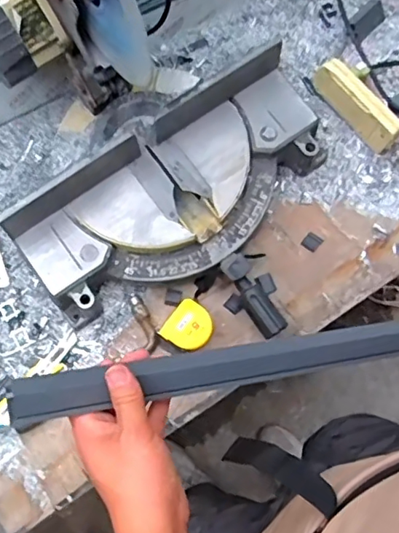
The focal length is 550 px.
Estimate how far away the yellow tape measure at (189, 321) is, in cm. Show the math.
Opposite edges: (205, 308), (175, 346)
Real size: about 7.2 cm
Apparent size = sqrt((205 - 175)^2 + (346 - 308)^2) = 48 px
Distance from the camera = focal length * real size / apparent size = 550 * 7.2 / 48 = 82.5 cm
